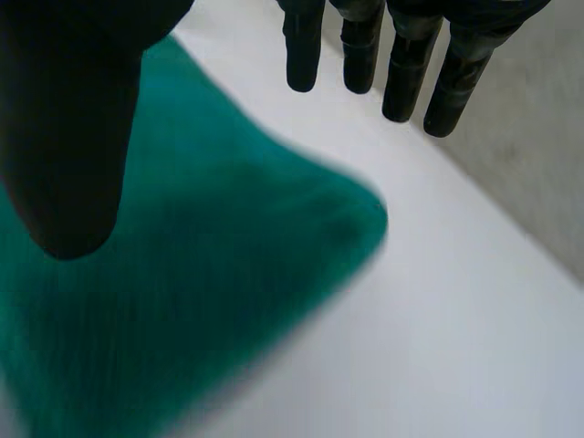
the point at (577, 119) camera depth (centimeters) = 51.9
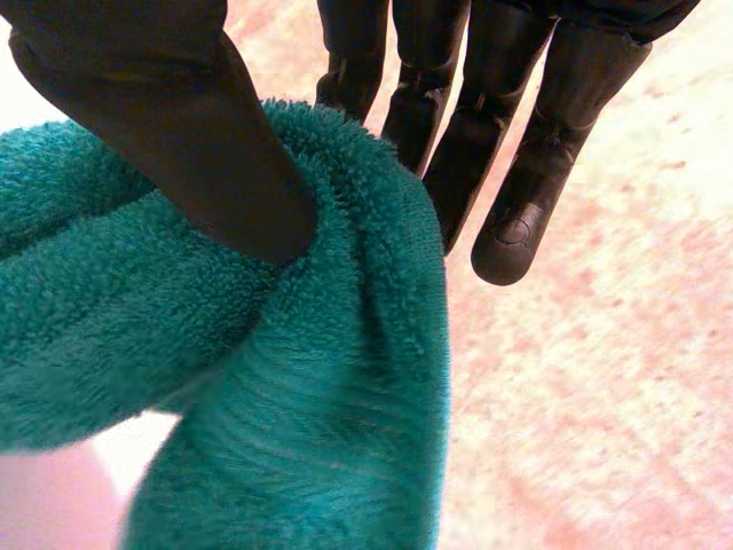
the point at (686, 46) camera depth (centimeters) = 55.5
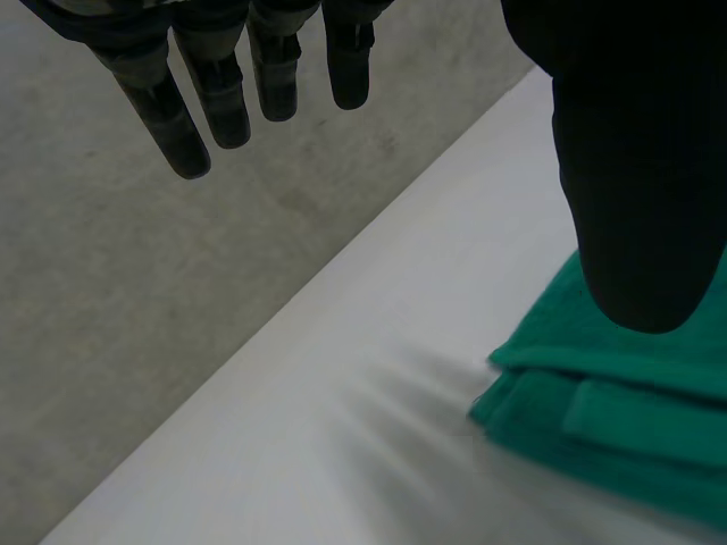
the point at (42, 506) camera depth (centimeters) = 56.3
